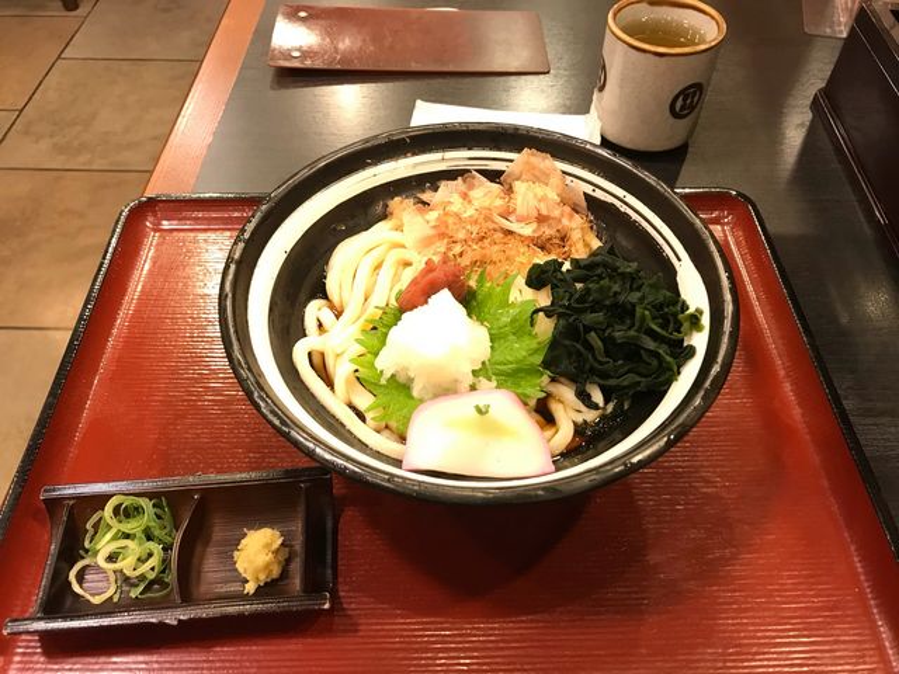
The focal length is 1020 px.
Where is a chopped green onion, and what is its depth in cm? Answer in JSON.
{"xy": [129, 548], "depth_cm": 39.8}
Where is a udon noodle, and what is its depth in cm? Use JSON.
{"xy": [394, 271], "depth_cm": 46.0}
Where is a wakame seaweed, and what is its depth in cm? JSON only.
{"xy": [613, 326], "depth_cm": 41.7}
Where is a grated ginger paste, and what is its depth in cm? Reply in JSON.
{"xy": [260, 558], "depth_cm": 39.4}
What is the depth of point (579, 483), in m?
0.350
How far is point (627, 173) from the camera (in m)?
0.443
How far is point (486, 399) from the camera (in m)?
0.399
